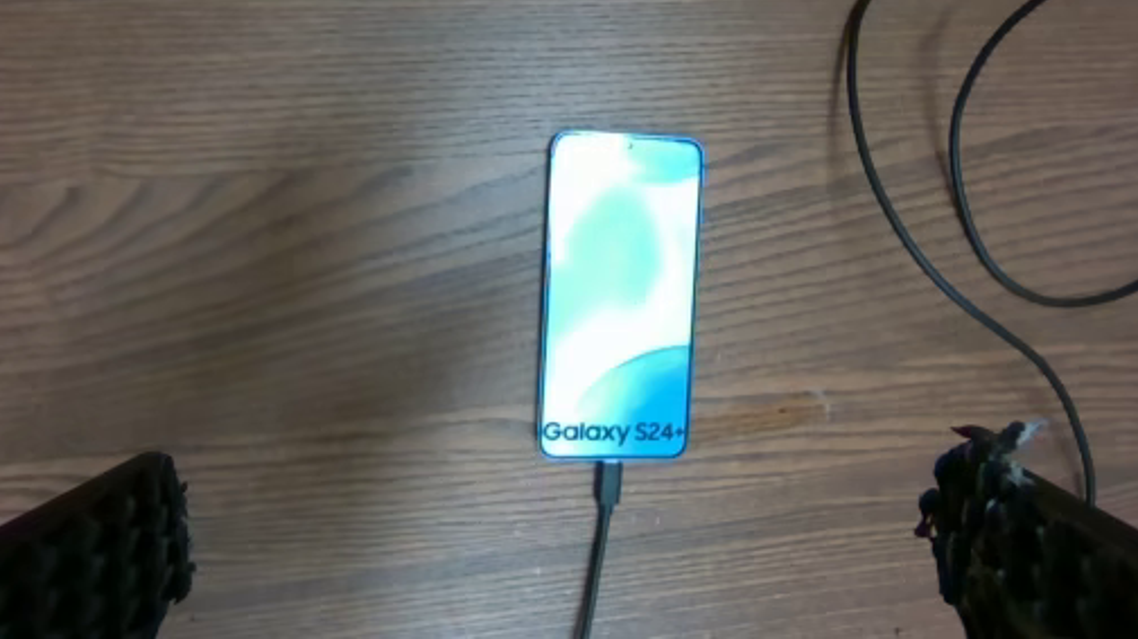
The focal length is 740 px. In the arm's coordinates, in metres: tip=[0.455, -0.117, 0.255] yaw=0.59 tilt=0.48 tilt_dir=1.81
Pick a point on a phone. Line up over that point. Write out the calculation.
Phone: at (624, 177)
Spot straight below the gripper: (441, 299)
Error right in the image ≈ 0.085 m
Error up in the image ≈ 0.059 m
Image right, in the arm's axes = (cos(yaw), sin(yaw)) = (cos(0.59), sin(0.59)) = (0.831, 0.556)
Image up, in the arm's axes = (-sin(yaw), cos(yaw)) = (-0.556, 0.831)
Move = error right · image right + error up · image up = 0.085 · (0.831, 0.556) + 0.059 · (-0.556, 0.831) = (0.038, 0.096) m
Target = tip + move = (0.455, -0.117) + (0.038, 0.096) = (0.493, -0.021) m
Length of the move = √(0.038² + 0.096²) = 0.103 m
Lined up before moving (within 0.02 m)? 0.103 ≥ 0.02, so no
